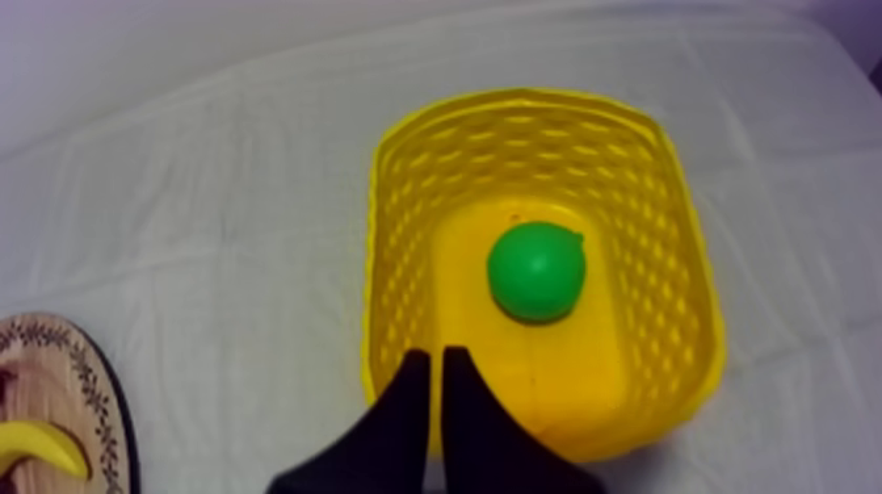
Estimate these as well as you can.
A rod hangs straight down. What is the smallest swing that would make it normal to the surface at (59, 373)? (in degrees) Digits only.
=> 8
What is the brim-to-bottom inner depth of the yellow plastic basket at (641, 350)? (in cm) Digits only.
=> 10.1
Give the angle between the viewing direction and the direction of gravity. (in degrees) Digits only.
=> 29
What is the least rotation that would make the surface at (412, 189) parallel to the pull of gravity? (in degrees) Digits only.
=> 12
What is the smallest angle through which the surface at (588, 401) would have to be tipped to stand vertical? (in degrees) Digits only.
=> 85
